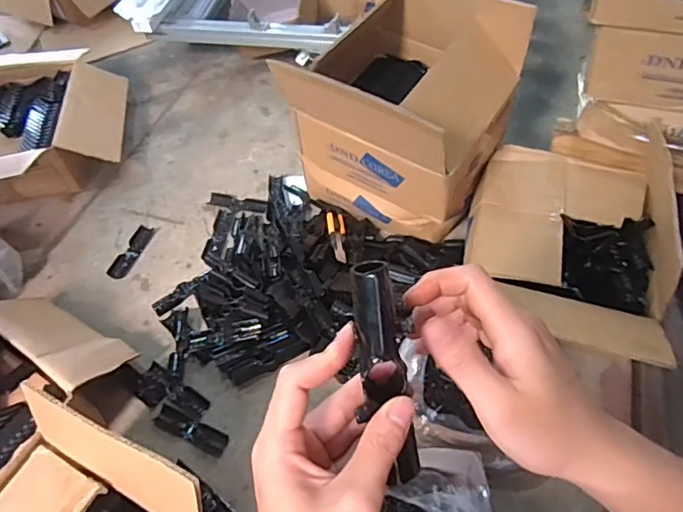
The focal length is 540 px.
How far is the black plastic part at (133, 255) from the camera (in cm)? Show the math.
Edges: (149, 227), (112, 279)
Real size ~ 13.0 cm
Size in the image = sqrt((149 - 112)**2 + (279 - 227)**2) = 64 px
Depth = focal length * real size / size in the image = 540 * 13.0 / 64 = 109.7 cm
